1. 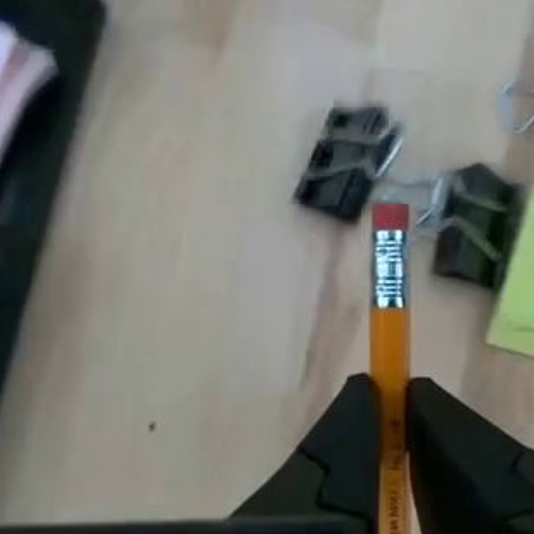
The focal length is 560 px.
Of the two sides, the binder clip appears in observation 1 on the right.
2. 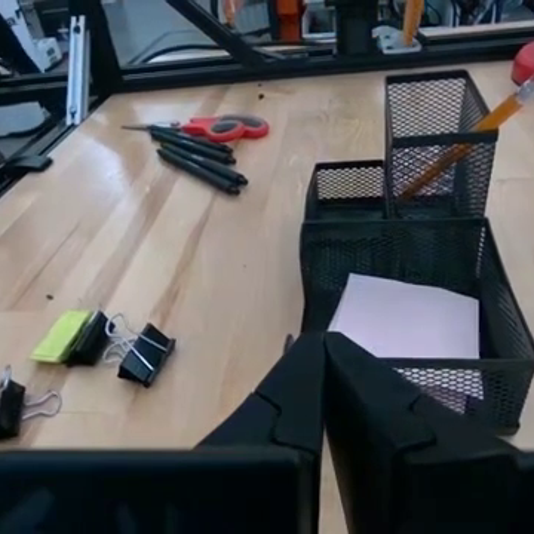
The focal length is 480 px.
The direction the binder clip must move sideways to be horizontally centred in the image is right.
